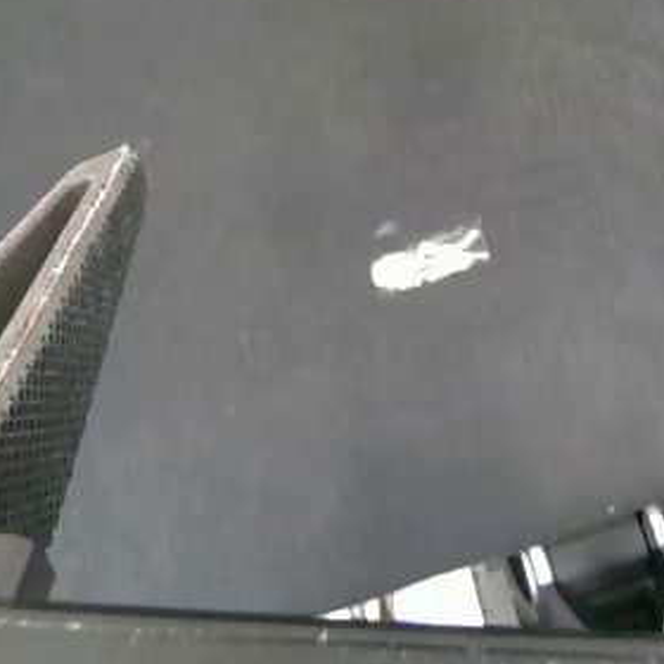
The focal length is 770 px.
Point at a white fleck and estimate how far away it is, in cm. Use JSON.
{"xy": [418, 266], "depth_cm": 37.9}
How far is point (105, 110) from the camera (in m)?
0.379
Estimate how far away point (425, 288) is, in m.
0.378
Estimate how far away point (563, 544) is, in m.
0.368
